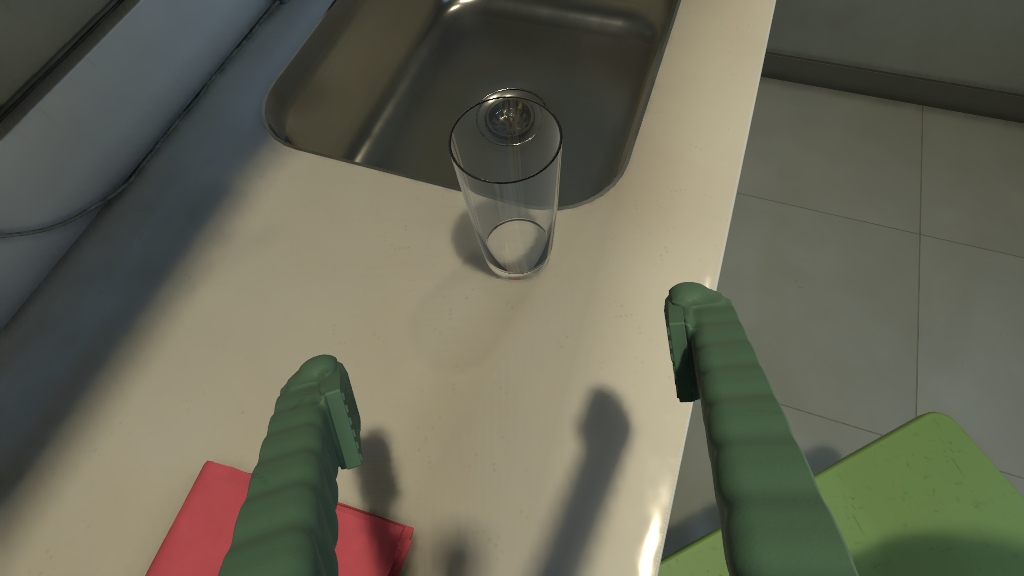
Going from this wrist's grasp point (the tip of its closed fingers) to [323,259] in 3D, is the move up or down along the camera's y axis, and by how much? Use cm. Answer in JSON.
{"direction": "up", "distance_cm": 6.0}

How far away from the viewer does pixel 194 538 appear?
0.366m

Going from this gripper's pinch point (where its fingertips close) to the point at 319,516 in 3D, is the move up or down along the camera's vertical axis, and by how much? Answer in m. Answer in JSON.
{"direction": "down", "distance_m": 0.023}

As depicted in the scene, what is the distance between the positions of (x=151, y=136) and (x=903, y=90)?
2013mm

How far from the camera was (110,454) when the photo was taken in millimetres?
407

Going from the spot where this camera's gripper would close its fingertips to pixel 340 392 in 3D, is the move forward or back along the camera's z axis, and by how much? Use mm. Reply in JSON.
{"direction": "back", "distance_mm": 41}

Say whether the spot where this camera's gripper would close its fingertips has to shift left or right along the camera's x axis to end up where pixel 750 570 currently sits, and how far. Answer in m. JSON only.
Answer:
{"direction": "right", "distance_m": 0.038}

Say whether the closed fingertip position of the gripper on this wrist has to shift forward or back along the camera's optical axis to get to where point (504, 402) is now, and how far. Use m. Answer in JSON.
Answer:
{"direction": "forward", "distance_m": 0.172}

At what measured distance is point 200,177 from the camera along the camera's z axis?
531mm

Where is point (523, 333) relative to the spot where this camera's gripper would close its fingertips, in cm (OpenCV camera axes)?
(1.1, 0.5, 19.7)

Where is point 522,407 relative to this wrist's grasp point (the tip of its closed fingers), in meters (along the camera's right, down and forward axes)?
(0.009, 0.061, 0.170)

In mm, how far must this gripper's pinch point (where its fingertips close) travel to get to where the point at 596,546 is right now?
201

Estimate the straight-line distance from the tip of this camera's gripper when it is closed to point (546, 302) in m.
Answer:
0.212

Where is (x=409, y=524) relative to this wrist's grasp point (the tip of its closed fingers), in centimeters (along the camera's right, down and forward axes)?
(-7.3, 13.9, 13.8)

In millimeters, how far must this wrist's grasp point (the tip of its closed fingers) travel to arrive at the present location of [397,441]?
206

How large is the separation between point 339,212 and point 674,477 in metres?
0.379

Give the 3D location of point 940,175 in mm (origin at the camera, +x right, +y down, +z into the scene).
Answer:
(1282, -337, 1521)

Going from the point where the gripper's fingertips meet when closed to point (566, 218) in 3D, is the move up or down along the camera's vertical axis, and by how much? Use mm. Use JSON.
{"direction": "up", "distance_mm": 98}

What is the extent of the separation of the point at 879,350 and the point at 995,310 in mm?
337

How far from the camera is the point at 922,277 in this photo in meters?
1.381
